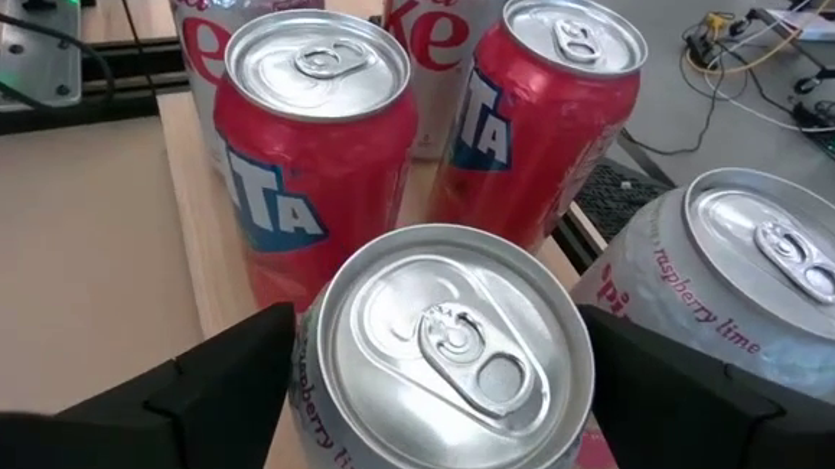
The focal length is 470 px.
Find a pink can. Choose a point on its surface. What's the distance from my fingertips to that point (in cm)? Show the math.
Where the fingertips would meet: pixel (438, 324), depth ~ 10.9 cm
Pink can: pixel (439, 371), depth ~ 8.5 cm
Forward = object depth - fingertip depth = 8.5 - 10.9 = -2.4 cm
Right of the fingertips ~ -0.2 cm
Down from the fingertips ~ 0.4 cm
Total distance = sqrt(forward**2 + right**2 + down**2) = sqrt((-2.4)**2 + (-0.2)**2 + 0.4**2) = 2.4 cm
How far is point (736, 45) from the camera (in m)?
2.501
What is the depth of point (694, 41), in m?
2.512
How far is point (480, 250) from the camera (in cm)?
10.5
